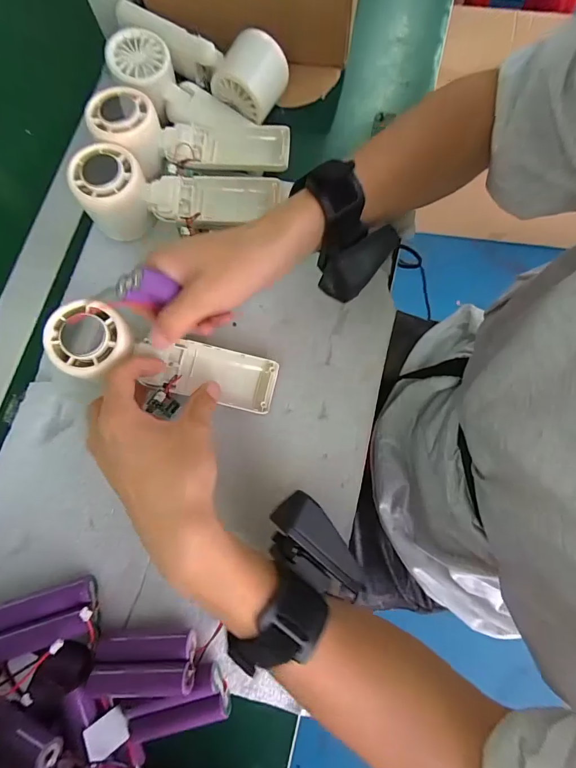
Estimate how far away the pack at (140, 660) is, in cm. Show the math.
Endpoints: (93, 665), (194, 666)
True span ≈ 6.7 cm
Span in the image = √((194 − 93)² + (666 − 665)²) = 101 px
Focal length ≈ 390 px
Distance from the camera = focal length × true span / span in the image = 390 × 6.7 / 101 = 25.9 cm
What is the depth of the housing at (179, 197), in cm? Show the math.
Endpoints: (72, 157), (282, 201)
True span ≈ 18.0 cm
Span in the image = √((282 − 72)² + (201 − 157)²) = 215 px
Distance from the camera = focal length × true span / span in the image = 390 × 18.0 / 215 = 32.7 cm
